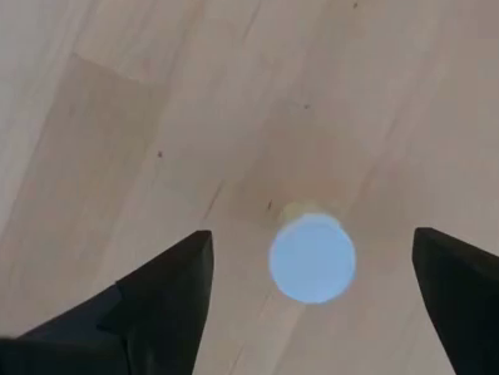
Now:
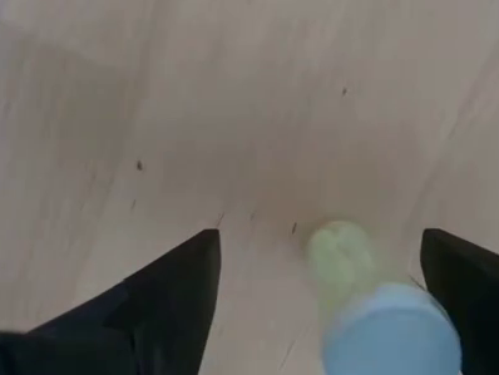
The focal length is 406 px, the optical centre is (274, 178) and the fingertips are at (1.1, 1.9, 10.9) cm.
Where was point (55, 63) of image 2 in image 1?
[107, 84]
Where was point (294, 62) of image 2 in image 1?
[271, 84]
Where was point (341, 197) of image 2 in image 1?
[305, 182]
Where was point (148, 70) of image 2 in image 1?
[170, 90]
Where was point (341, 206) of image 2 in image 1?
[305, 188]
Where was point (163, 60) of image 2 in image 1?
[181, 83]
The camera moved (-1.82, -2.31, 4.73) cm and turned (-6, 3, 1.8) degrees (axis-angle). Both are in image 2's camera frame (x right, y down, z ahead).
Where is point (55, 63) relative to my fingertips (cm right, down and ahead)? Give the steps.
In image 1: (107, 84)
Lens distortion: small
With the camera's turn undone = (107, 84) rotated by (6, -3, -1.8) degrees = (72, 41)
Shift in y = 41 - 63 = -22 px
Pixels from centre = 41 - 178 = -137 px
Depth = (focal length × move down - pixels from centre × move ahead) / shift = (406 × (-2.31) - (-137) × 4.73) / (-22) = (-937.86 - (-648.01)) / (-22) = -289.85 / (-22) = 13.2 cm
Right of the camera = (x - centre x) × depth / focal length = (55 - 274) × 13.2 / 406 = -7.1 cm
Down from the camera = (y - centre y) × depth / focal length = (63 - 178) × 13.2 / 406 = -3.7 cm
From the fingertips = (right, down, depth) - fingertips = (-7.1, -3.7, 13.2) - (1.1, 1.9, 10.9) = (-8.2, -5.6, 2.3) cm
Between the fingers? no
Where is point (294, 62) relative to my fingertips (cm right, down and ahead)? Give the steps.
In image 1: (271, 84)
Lens distortion: small
With the camera's turn undone = (271, 84) rotated by (6, -3, -1.8) degrees = (246, 38)
Shift in x = 246 - 294 = -48 px
Pixels from centre = 246 - 274 = -28 px
Depth = (focal length × move right - pixels from centre × move ahead) / shift = (406 × (-1.82) - (-28) × 4.73) / (-48) = (-738.92 - (-132.44)) / (-48) = -606.48 / (-48) = 12.6 cm
Right of the camera = (x - centre x) × depth / focal length = (294 - 274) × 12.6 / 406 = 0.6 cm
Down from the camera = (y - centre y) × depth / focal length = (62 - 178) × 12.6 / 406 = -3.6 cm
From the fingertips = (right, down, depth) - fingertips = (0.6, -3.6, 12.6) - (1.1, 1.9, 10.9) = (-0.5, -5.5, 1.7) cm
Between the fingers? no
